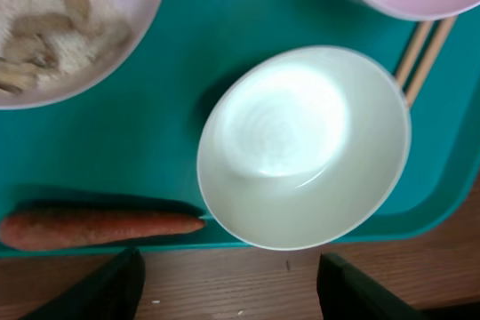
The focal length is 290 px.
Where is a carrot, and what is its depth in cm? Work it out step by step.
Pixel: (50, 228)
Edge pixels: (101, 210), (101, 243)
Span in pixels = 243 - 210 = 33 px
Actual span: about 2.2 cm
Distance from the camera = focal length * actual span / span in pixels = 290 * 2.2 / 33 = 19.3 cm
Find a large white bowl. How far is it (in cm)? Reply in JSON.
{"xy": [303, 154], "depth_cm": 20.4}
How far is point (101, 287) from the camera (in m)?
0.066
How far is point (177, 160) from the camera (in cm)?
19.8
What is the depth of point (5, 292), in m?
0.228
